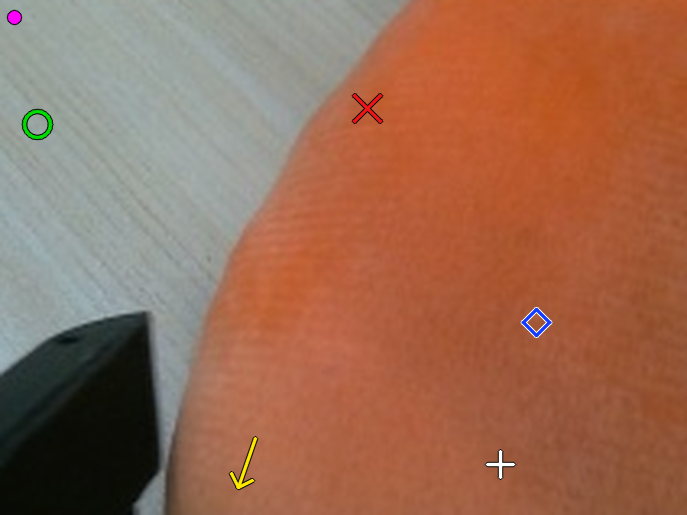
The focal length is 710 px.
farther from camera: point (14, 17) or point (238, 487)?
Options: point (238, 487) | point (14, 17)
point (14, 17)
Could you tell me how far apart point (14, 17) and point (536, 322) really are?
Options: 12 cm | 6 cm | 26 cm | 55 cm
12 cm
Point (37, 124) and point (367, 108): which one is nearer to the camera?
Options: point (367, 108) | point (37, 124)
point (367, 108)
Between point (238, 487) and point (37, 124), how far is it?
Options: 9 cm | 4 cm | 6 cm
9 cm
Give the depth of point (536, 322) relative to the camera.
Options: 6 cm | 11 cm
6 cm
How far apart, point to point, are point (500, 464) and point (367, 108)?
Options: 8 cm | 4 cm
4 cm
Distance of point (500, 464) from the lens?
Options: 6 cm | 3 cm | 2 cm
6 cm
